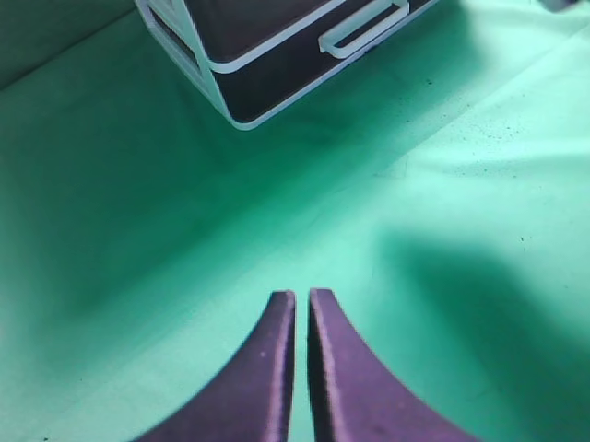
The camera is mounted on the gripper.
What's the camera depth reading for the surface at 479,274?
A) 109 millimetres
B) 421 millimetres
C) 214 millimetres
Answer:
B
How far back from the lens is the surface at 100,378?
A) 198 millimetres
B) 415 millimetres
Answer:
B
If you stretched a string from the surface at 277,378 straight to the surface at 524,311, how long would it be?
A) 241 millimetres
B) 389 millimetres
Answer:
B
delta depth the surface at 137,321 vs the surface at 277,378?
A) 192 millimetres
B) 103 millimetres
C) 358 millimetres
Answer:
C
